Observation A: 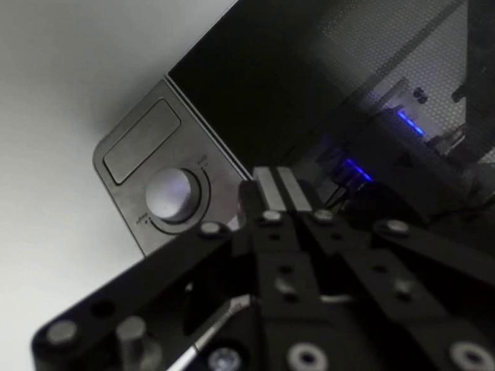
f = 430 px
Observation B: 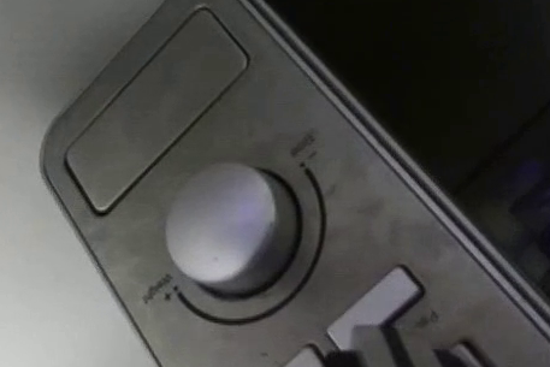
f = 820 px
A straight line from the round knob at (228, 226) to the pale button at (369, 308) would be 0.04 meters long.
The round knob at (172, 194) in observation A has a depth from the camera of 0.24 meters.
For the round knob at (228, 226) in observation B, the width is 0.03 meters.
